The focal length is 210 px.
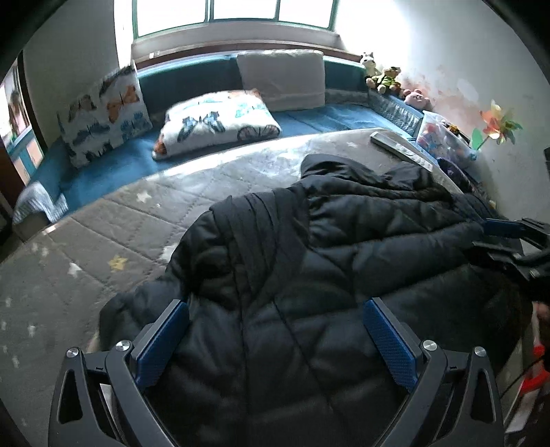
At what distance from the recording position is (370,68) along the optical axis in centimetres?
125.8

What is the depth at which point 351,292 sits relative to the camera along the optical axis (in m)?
0.137

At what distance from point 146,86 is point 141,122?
0.249 metres

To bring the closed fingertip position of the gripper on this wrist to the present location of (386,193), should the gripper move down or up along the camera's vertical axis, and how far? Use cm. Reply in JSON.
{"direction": "up", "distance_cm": 8.0}

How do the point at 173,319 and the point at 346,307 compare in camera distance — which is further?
the point at 346,307

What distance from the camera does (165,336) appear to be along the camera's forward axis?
86 mm

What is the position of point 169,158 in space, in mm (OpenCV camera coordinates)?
(-430, -317, 742)

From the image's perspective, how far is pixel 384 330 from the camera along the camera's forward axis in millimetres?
88

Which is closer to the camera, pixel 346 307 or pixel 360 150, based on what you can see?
pixel 346 307

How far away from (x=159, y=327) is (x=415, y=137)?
63.50 inches

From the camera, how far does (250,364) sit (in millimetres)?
106

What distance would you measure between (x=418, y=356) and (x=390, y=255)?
0.100m

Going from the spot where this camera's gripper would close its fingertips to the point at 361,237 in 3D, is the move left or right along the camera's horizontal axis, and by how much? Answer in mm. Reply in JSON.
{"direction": "right", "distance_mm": 71}

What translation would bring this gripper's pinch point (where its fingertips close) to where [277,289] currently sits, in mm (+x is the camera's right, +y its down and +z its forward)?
(2, -1, 5)

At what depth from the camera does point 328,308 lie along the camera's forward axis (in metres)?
0.128

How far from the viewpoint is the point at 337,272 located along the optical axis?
0.141m

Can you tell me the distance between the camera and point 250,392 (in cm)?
9.5

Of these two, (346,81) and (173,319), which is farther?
(346,81)

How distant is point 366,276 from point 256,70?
1387mm

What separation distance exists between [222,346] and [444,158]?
1.460 meters

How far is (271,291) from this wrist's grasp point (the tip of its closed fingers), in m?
0.004

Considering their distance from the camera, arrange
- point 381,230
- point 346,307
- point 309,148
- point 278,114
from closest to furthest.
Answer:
point 346,307, point 381,230, point 309,148, point 278,114

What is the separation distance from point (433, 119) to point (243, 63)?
1.231 meters

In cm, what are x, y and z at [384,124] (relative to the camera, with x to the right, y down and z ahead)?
(76.6, -78.7, 119.1)

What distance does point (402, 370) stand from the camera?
0.210ft

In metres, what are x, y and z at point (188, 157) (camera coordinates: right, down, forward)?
(-0.346, -0.315, 0.746)

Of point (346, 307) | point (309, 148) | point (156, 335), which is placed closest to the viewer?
point (156, 335)
